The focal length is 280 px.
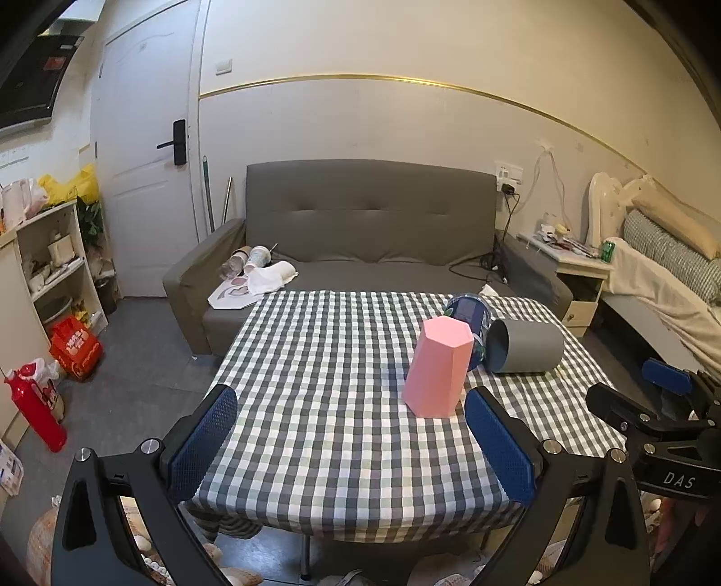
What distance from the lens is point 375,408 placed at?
28.4cm

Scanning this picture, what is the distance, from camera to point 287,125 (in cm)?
105.0

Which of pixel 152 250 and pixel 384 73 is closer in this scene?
pixel 384 73

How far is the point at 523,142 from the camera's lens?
1.020m

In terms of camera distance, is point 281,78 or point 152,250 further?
point 152,250

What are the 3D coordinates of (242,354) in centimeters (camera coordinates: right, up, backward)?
(-14.7, -6.1, -35.4)

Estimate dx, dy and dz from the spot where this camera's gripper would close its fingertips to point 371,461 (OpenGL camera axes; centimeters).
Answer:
(2.0, -10.5, -9.6)

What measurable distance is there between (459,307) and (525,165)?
1.289m

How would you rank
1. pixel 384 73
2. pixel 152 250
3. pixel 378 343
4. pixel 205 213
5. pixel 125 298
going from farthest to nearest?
pixel 125 298
pixel 152 250
pixel 205 213
pixel 384 73
pixel 378 343

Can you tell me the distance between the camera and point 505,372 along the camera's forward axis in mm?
309

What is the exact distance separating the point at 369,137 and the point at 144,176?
1267 mm

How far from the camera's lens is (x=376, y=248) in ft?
3.893

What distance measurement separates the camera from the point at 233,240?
1.103 meters

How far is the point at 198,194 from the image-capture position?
1200 millimetres

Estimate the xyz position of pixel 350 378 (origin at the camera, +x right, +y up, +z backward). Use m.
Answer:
(0.000, -0.083, -0.325)

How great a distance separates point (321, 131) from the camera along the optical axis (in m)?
1.065

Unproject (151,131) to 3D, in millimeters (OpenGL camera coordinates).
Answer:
(-1100, 978, -993)

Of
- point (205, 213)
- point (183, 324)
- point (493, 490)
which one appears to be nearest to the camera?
point (493, 490)

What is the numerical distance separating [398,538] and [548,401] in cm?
24.5

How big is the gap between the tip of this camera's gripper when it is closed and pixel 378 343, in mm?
259

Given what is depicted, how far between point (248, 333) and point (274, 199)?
923 mm

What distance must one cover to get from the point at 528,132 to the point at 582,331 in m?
1.133

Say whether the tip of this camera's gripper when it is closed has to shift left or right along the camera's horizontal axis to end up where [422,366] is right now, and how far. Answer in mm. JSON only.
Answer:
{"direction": "right", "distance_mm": 69}

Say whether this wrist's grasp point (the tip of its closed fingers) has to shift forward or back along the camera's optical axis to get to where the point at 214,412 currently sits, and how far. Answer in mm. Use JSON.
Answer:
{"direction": "back", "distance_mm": 43}

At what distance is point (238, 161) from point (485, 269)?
1.279 meters

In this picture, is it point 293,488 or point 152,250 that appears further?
point 152,250

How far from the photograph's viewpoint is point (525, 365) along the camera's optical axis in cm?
29.7
